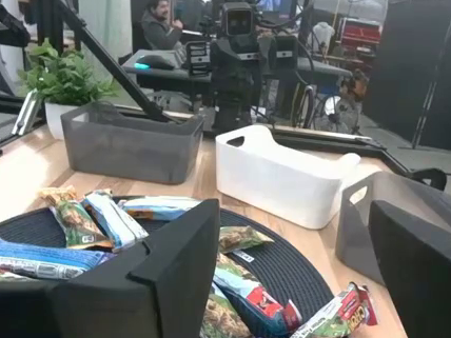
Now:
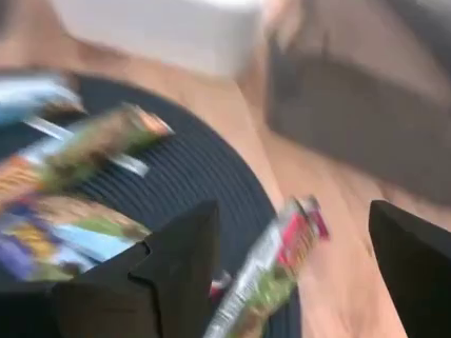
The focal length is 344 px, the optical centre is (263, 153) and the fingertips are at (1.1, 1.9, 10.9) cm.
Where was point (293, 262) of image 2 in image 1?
[348, 318]
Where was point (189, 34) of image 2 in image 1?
[293, 193]
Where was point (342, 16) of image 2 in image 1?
[391, 197]
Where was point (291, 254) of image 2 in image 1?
[348, 313]
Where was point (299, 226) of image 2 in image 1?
[355, 298]
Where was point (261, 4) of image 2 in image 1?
[342, 175]
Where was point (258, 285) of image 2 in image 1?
[323, 326]
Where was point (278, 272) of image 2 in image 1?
[338, 319]
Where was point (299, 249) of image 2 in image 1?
[354, 315]
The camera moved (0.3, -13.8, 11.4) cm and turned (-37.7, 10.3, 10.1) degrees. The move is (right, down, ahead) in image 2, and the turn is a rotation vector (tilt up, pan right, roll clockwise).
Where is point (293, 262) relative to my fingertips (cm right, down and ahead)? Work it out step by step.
Match in image 1: (348, 318)
Lens distortion: small
Corrected for the turn = (348, 318) rotated by (37.7, -10.3, -10.1) degrees = (285, 68)
Shift in y = 68 - 262 = -194 px
Pixels from centre = 68 - 153 = -85 px
Depth = (focal length · move down - pixels from centre · move ahead) / shift = (344 · (-13.8) - (-85) · 11.4) / (-194) = (-4747.2 - (-969)) / (-194) = -3778.2 / (-194) = 19.5 cm
Right of the camera = (x - centre x) · depth / focal length = (293 - 263) · 19.5 / 344 = 1.7 cm
Down from the camera = (y - centre y) · depth / focal length = (262 - 153) · 19.5 / 344 = 6.2 cm
From the fingertips = (right, down, depth) - fingertips = (1.7, 6.2, 19.5) - (1.1, 1.9, 10.9) = (0.6, 4.3, 8.6) cm
Between the fingers? no
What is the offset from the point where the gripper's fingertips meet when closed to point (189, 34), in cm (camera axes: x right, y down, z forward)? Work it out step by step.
Match in image 1: (293, 193)
Lens distortion: small
Corrected for the turn = (293, 193) rotated by (37.7, -10.3, -10.1) degrees = (213, -55)
Shift in y = -55 - 34 = -89 px
Pixels from centre = -55 - 153 = -208 px
Depth = (focal length · move down - pixels from centre · move ahead) / shift = (344 · (-13.8) - (-208) · 11.4) / (-89) = (-4747.2 - (-2371.2)) / (-89) = -2376 / (-89) = 26.7 cm
Right of the camera = (x - centre x) · depth / focal length = (189 - 263) · 26.7 / 344 = -5.7 cm
Down from the camera = (y - centre y) · depth / focal length = (34 - 153) · 26.7 / 344 = -9.2 cm
From the fingertips = (right, down, depth) - fingertips = (-5.7, -9.2, 26.7) - (1.1, 1.9, 10.9) = (-6.8, -11.1, 15.8) cm
Between the fingers? no
